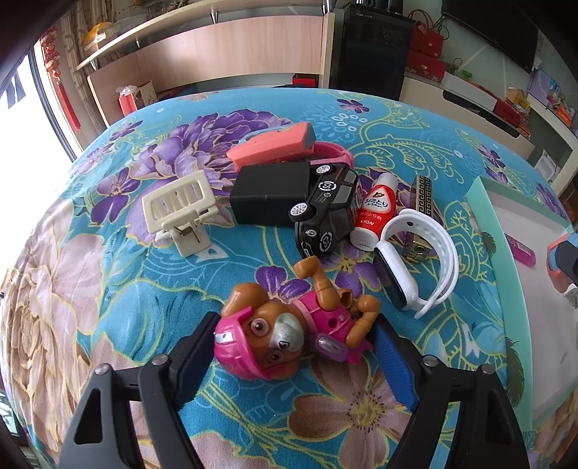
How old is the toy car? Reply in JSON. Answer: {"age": null, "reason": "can't tell from a photo"}
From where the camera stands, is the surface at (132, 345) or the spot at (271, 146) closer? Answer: The nearer one is the surface at (132, 345).
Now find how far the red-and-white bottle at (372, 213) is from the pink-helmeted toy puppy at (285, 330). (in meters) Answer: Straight line: 0.095 metres.
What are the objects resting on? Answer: a table with a blue floral cloth
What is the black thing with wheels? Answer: a toy car
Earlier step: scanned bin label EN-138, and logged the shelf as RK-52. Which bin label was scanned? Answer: The scanned bin label was EN-138.
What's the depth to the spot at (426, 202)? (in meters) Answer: I'd estimate 0.146 metres.
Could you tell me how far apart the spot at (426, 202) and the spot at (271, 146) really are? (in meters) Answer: roughly 0.127 metres
